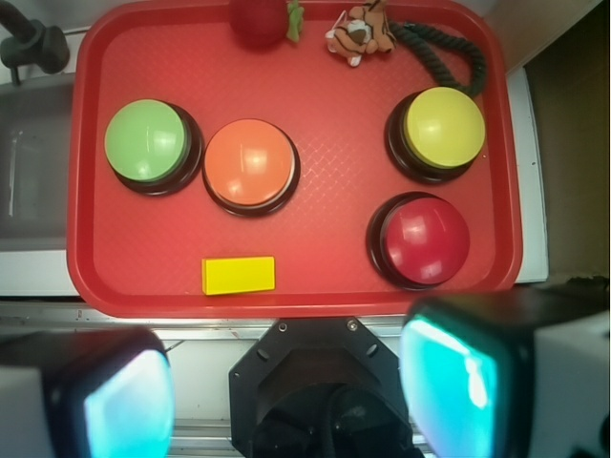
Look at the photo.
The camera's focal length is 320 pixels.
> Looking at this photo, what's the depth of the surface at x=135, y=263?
The surface at x=135, y=263 sits about 28.3 centimetres away.
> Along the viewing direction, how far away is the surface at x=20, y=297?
Depth: 28.2 centimetres.
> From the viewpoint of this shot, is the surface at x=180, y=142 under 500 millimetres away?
yes
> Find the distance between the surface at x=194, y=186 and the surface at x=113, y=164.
I get 6.9 centimetres.
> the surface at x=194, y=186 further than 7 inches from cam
yes
